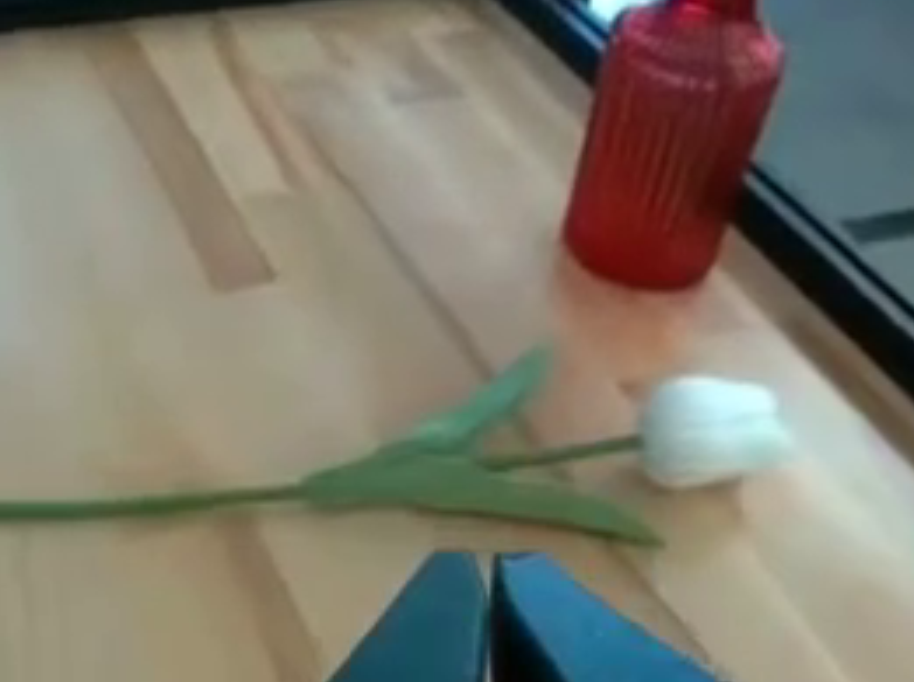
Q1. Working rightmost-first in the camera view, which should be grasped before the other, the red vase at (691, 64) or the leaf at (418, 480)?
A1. The red vase.

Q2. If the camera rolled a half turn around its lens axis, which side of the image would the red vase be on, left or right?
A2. Left.

